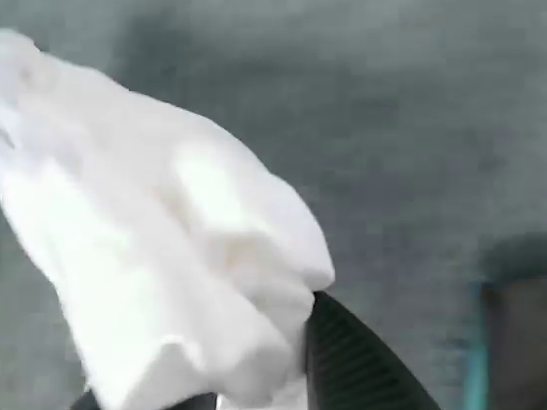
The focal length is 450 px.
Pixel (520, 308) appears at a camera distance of 226 mm.
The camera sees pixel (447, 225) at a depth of 251 mm.
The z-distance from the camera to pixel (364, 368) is 95 mm.
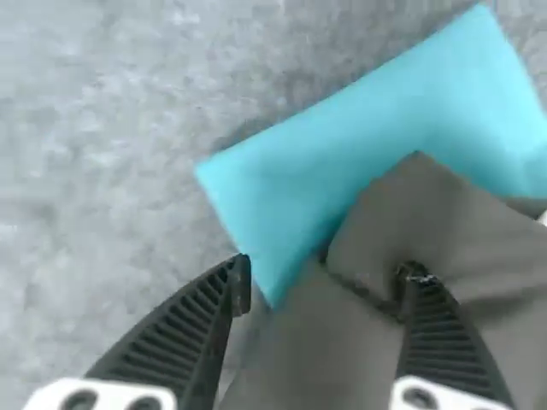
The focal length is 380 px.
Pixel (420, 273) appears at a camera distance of 119 mm.
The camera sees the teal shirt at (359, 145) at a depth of 161 mm.
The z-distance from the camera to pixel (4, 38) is 155 mm.
